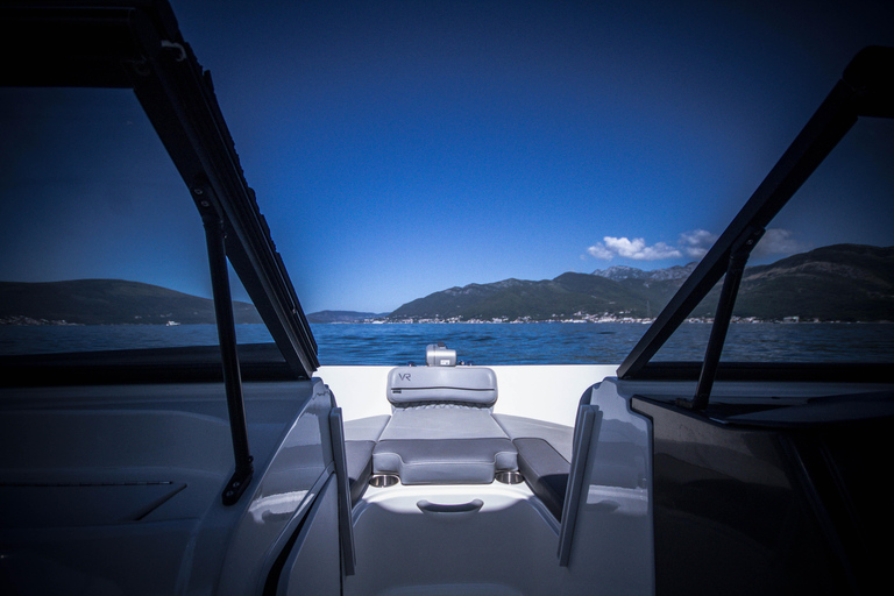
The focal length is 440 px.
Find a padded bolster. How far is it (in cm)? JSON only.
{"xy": [445, 460], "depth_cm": 146.7}
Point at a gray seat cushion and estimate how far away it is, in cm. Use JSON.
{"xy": [444, 446], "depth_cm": 156.2}
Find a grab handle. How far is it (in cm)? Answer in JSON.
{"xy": [449, 508], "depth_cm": 133.1}
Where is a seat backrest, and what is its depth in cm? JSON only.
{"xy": [441, 385], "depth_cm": 231.2}
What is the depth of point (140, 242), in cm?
108.8
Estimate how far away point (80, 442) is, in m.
0.85
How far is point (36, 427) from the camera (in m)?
0.85
